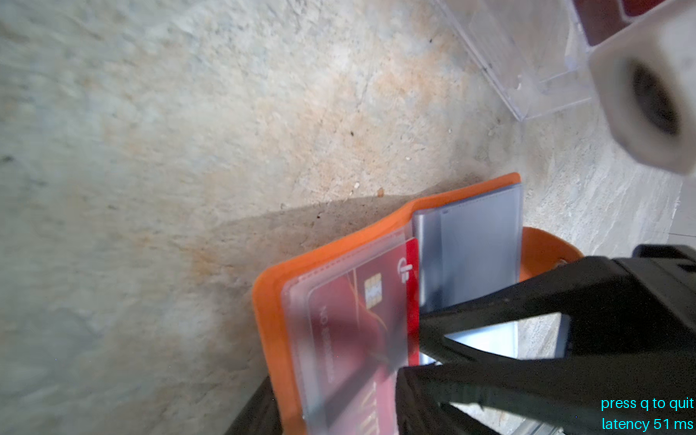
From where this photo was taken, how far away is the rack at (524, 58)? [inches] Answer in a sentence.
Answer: In camera coordinates, the rack at (524, 58) has a depth of 6 inches.
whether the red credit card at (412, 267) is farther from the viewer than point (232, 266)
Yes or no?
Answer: Yes.
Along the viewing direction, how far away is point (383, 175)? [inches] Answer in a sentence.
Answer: The camera sees point (383, 175) at a depth of 4 inches.
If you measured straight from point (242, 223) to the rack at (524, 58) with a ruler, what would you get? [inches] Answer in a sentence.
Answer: A straight line from point (242, 223) to the rack at (524, 58) would be 7 inches long.
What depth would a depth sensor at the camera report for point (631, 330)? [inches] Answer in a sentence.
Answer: The range from the camera to point (631, 330) is 4 inches.
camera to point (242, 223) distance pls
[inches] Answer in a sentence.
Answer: Along the camera's viewing axis, point (242, 223) is 3 inches out.
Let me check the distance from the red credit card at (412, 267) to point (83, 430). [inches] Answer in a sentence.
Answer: distance from the red credit card at (412, 267) to point (83, 430) is roughly 4 inches
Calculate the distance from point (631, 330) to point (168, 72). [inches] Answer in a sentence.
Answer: Taking depth into account, point (631, 330) and point (168, 72) are 6 inches apart.
